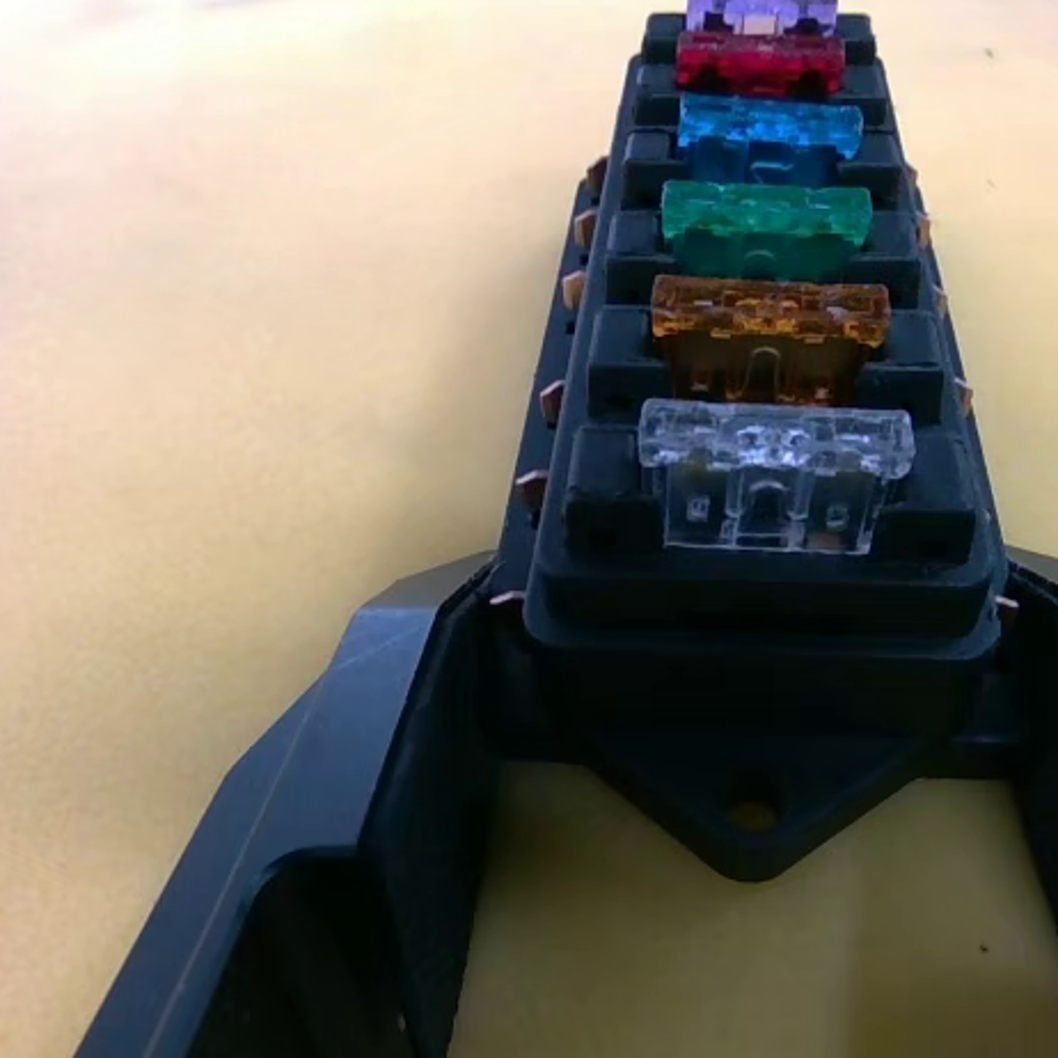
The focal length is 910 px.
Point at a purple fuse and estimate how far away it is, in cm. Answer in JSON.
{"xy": [752, 10], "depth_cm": 13.3}
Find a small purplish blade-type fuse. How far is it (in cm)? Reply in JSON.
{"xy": [747, 475], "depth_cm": 7.3}
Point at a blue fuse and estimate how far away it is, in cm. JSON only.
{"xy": [736, 140], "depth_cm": 11.3}
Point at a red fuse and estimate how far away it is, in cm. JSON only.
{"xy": [802, 67], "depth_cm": 12.6}
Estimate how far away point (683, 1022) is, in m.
0.08
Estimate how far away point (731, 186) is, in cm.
10.9
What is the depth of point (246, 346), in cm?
13.6
